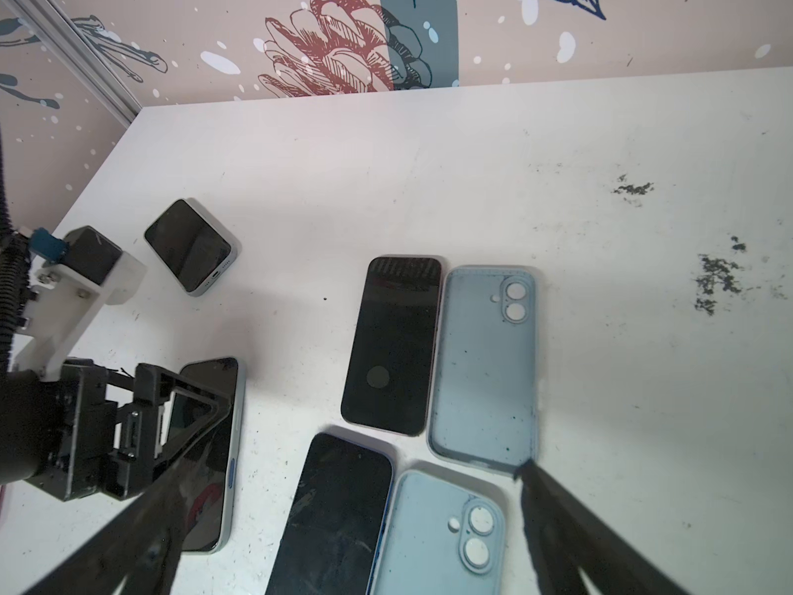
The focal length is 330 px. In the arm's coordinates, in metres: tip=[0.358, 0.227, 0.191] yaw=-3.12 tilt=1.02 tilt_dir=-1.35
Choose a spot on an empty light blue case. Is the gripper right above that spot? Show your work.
Empty light blue case: at (443, 536)
Where the gripper would land: (429, 496)
Error right in the image ≈ 0.007 m
Error up in the image ≈ -0.022 m
Image right, in the arm's axes = (cos(yaw), sin(yaw)) = (cos(-3.12), sin(-3.12)) = (-1.000, -0.022)
Image up, in the arm's axes = (-sin(yaw), cos(yaw)) = (0.022, -1.000)
Move = error right × image right + error up × image up = 0.007 × (-1.000, -0.022) + (-0.022) × (0.022, -1.000) = (-0.007, 0.022) m
Goal = tip + move = (0.358, 0.227) + (-0.007, 0.022) = (0.351, 0.249) m
Length of the move = √((-0.007)² + 0.022²) = 0.023 m
Lined up (within 0.02 m)? 0.023 ≥ 0.02, so no
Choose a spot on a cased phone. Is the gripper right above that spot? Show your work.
Cased phone: at (189, 247)
Where the gripper would land: (429, 496)
Error right in the image ≈ -0.268 m
Error up in the image ≈ 0.250 m
Image right, in the arm's axes = (cos(yaw), sin(yaw)) = (cos(-3.12), sin(-3.12)) = (-1.000, -0.022)
Image up, in the arm's axes = (-sin(yaw), cos(yaw)) = (0.022, -1.000)
Move = error right × image right + error up × image up = -0.268 × (-1.000, -0.022) + 0.250 × (0.022, -1.000) = (0.274, -0.244) m
Goal = tip + move = (0.358, 0.227) + (0.274, -0.244) = (0.632, -0.017) m
Length of the move = √(0.274² + (-0.244)²) = 0.367 m
Lined up (within 0.02 m)? 0.367 ≥ 0.02, so no
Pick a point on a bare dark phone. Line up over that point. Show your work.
Bare dark phone: at (334, 515)
Where the gripper would land: (429, 496)
Error right in the image ≈ -0.069 m
Error up in the image ≈ -0.013 m
Image right, in the arm's axes = (cos(yaw), sin(yaw)) = (cos(-3.12), sin(-3.12)) = (-1.000, -0.022)
Image up, in the arm's axes = (-sin(yaw), cos(yaw)) = (0.022, -1.000)
Move = error right × image right + error up × image up = -0.069 × (-1.000, -0.022) + (-0.013) × (0.022, -1.000) = (0.069, 0.015) m
Goal = tip + move = (0.358, 0.227) + (0.069, 0.015) = (0.427, 0.242) m
Length of the move = √(0.069² + 0.015²) = 0.071 m
Lined up before moving (within 0.02 m)? 0.071 ≥ 0.02, so no
